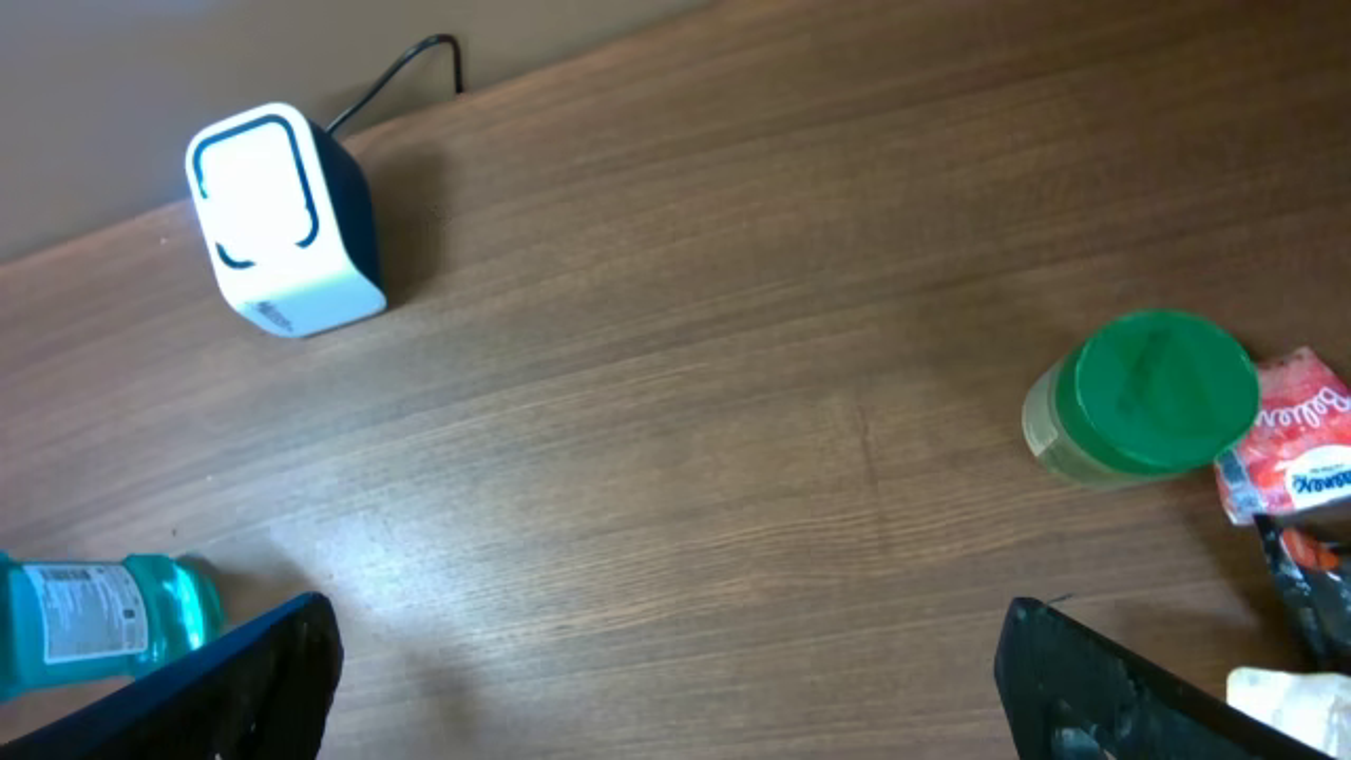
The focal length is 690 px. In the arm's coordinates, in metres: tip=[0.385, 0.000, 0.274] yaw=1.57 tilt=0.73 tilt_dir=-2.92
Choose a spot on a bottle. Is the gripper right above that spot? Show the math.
Bottle: at (1143, 404)
Spot straight below the gripper: (773, 590)
Offset right in the picture: about 0.155 m
Offset up in the picture: about 0.074 m
Picture right, in the arm's axes = (cos(yaw), sin(yaw)) = (cos(1.57), sin(1.57)) = (0.001, 1.000)
Picture up, in the arm's axes = (-sin(yaw), cos(yaw)) = (-1.000, 0.001)
Move = offset right * picture right + offset up * picture up = 0.155 * (0.001, 1.000) + 0.074 * (-1.000, 0.001) = (-0.074, 0.155) m
New position = tip + move = (0.385, 0.000) + (-0.074, 0.155) = (0.311, 0.155) m
Length of the move = sqrt((-0.074)^2 + 0.155^2) = 0.172 m
Lined up (within 0.02 m)? 0.172 >= 0.02, so no
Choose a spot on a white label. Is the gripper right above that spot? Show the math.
White label: at (96, 625)
Spot straight below the gripper: (773, 590)
Offset right in the picture: about -0.366 m
Offset up in the picture: about -0.022 m
Picture right, in the arm's axes = (cos(yaw), sin(yaw)) = (cos(1.57), sin(1.57)) = (0.001, 1.000)
Picture up, in the arm's axes = (-sin(yaw), cos(yaw)) = (-1.000, 0.001)
Move = offset right * picture right + offset up * picture up = -0.366 * (0.001, 1.000) + (-0.022) * (-1.000, 0.001) = (0.022, -0.366) m
New position = tip + move = (0.385, 0.000) + (0.022, -0.366) = (0.407, -0.366) m
Length of the move = sqrt(0.022^2 + (-0.366)^2) = 0.367 m
Lined up (within 0.02 m)? 0.367 >= 0.02, so no
